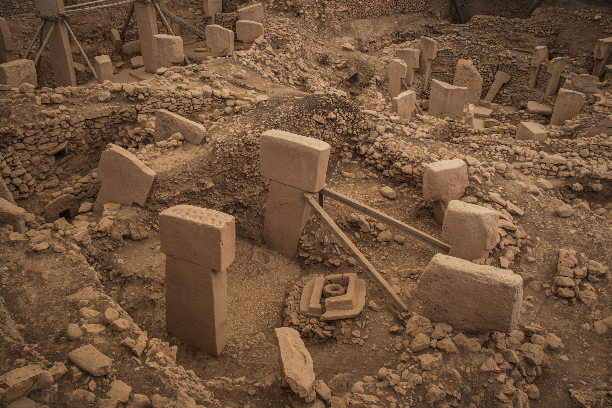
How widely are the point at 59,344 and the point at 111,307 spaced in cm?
56

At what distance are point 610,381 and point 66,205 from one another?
731 centimetres

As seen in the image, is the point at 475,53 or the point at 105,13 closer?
the point at 105,13

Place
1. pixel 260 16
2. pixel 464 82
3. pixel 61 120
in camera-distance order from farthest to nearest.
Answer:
pixel 464 82 → pixel 260 16 → pixel 61 120

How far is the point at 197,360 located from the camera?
471 centimetres

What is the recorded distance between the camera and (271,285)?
5.98 meters

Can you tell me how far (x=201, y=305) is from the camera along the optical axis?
4.46 meters

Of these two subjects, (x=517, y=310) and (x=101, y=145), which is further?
(x=101, y=145)

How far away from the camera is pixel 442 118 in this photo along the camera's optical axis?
10.4 m

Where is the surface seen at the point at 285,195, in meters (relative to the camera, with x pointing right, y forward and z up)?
(-0.28, 5.88, 0.11)

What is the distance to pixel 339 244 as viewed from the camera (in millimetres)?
6066

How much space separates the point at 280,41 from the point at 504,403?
9.16 m

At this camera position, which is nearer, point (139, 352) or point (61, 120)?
point (139, 352)

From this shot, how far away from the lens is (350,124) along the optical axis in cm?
732

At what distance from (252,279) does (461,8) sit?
16150 mm

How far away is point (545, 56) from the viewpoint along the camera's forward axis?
523 inches

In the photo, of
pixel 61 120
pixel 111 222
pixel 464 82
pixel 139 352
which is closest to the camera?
pixel 139 352

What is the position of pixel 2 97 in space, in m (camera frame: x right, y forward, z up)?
(-4.61, 6.52, 1.62)

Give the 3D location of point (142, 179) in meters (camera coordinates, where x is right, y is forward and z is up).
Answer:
(-2.22, 5.83, 0.34)

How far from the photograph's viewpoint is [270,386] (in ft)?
13.1

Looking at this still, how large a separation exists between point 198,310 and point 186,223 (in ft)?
3.40

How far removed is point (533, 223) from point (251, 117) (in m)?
4.40

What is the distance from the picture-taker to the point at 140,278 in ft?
17.7
